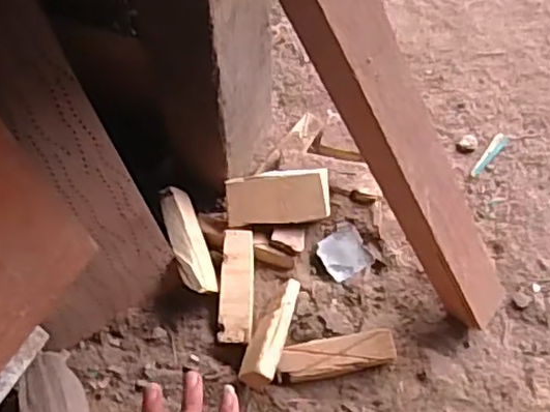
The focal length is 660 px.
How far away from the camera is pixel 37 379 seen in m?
0.655

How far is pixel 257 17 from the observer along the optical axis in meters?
0.616

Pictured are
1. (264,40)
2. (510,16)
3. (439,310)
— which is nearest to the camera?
(264,40)

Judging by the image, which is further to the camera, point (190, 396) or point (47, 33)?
point (47, 33)

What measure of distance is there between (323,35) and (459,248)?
283mm

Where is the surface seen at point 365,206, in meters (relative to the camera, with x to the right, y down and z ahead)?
(0.108, 0.001, 0.791)

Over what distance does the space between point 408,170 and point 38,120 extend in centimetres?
32.1

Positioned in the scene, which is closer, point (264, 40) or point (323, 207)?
point (264, 40)

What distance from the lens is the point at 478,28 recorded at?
36.27 inches

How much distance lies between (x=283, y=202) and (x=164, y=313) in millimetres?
185

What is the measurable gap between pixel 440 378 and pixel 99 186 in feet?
1.346

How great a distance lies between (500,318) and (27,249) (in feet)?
1.685

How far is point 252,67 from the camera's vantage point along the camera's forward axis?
0.657 meters

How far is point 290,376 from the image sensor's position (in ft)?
2.293

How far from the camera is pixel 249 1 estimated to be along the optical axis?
22.78 inches

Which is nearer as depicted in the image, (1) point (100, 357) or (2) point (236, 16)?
(2) point (236, 16)

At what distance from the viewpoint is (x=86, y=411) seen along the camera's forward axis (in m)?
0.669

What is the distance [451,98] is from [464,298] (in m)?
0.311

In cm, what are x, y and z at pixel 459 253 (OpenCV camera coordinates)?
(17.8, 4.5, 64.2)

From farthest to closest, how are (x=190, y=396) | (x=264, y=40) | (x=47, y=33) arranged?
(x=264, y=40) → (x=47, y=33) → (x=190, y=396)

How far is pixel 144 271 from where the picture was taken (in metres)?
0.710

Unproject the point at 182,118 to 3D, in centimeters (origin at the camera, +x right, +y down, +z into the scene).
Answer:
(-10.5, -10.0, 74.5)

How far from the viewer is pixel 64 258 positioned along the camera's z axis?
57.1 centimetres
